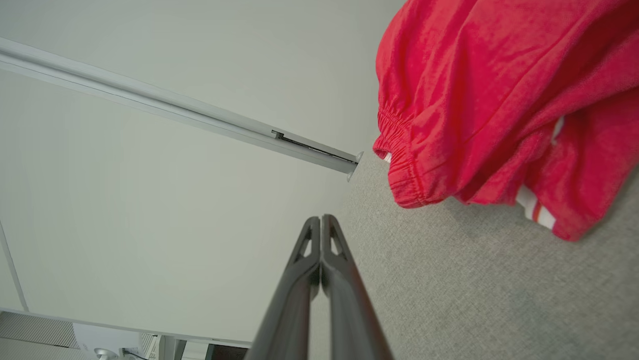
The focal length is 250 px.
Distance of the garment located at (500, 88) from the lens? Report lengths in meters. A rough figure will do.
0.13 meters.
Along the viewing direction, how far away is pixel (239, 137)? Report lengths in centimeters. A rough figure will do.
70 centimeters.
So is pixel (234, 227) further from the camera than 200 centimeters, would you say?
No.
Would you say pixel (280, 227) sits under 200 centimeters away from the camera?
Yes.
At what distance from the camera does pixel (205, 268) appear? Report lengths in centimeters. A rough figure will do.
89 centimeters.
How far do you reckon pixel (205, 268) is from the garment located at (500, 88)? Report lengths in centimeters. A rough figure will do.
98 centimeters.
